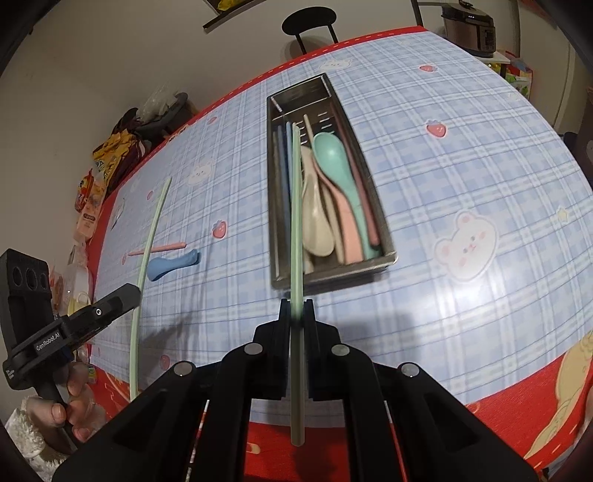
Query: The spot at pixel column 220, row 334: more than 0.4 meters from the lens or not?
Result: no
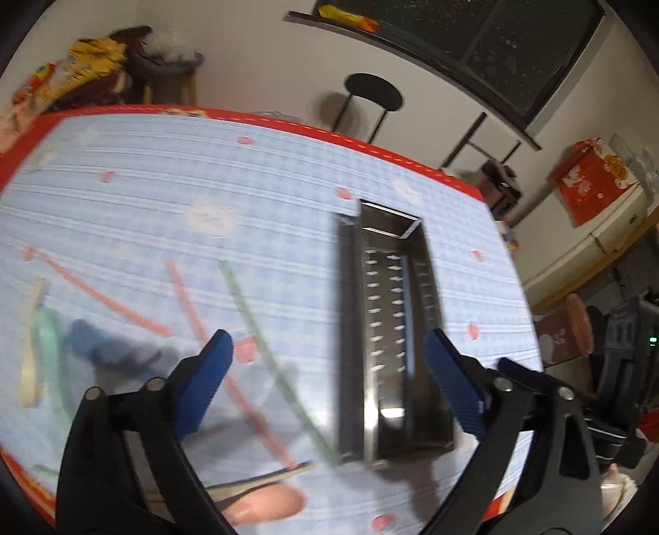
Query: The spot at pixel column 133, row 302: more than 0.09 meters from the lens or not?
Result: yes
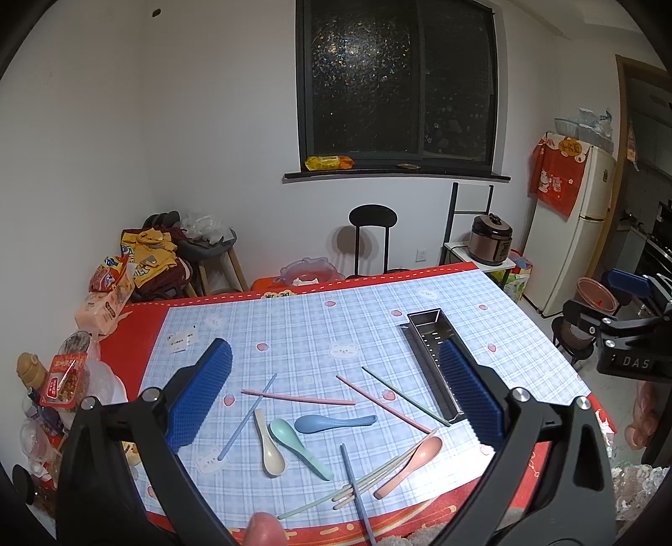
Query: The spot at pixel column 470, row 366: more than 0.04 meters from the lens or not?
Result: yes
